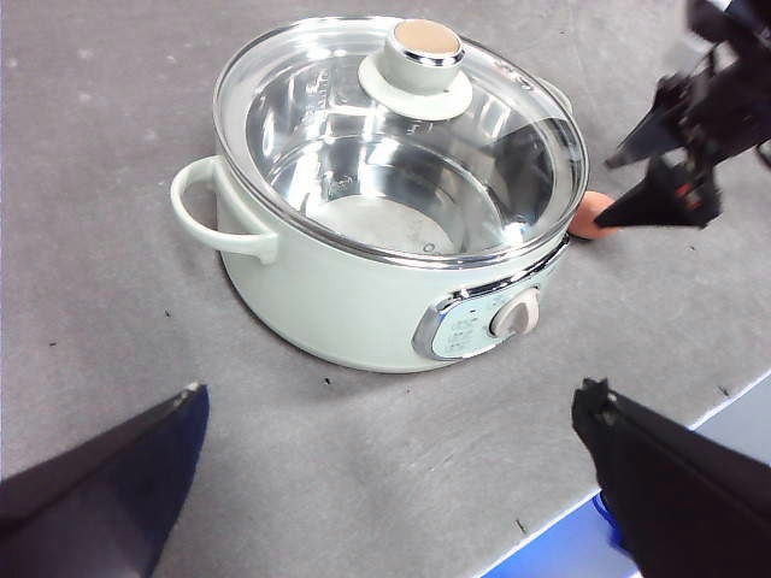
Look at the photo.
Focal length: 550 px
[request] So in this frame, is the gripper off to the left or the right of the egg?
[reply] left
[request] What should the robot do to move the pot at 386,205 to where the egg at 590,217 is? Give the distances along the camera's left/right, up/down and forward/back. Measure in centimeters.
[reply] 18.2 right, 1.0 down, 0.9 forward
